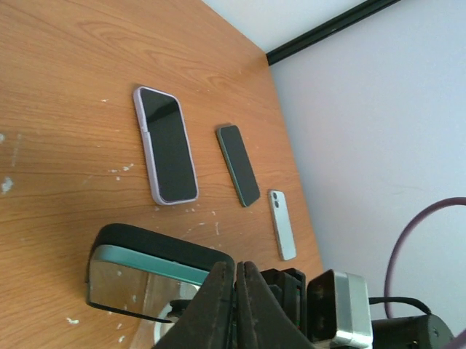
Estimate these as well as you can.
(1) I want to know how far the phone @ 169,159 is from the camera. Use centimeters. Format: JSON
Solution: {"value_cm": 36.0}
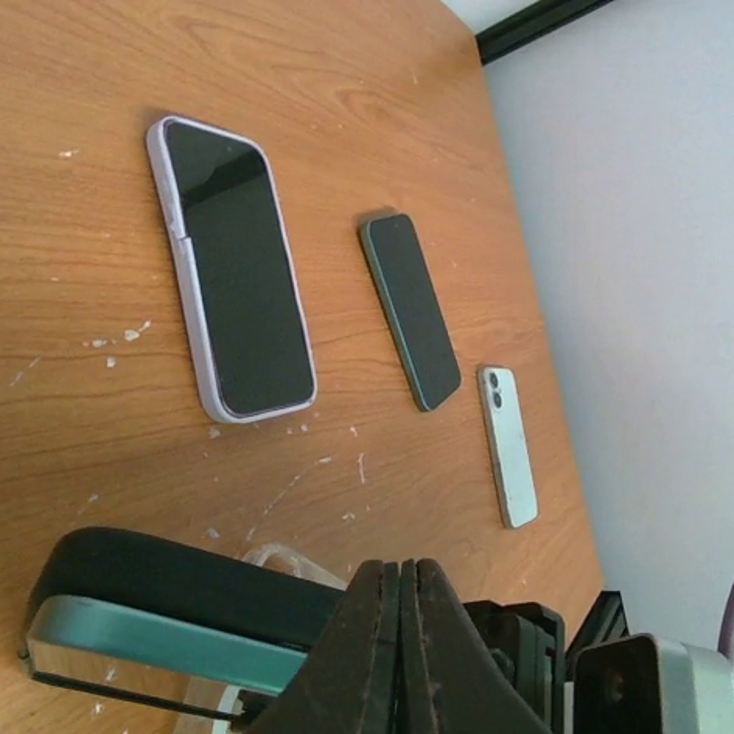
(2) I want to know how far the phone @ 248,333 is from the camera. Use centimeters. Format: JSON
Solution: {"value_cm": 30.5}
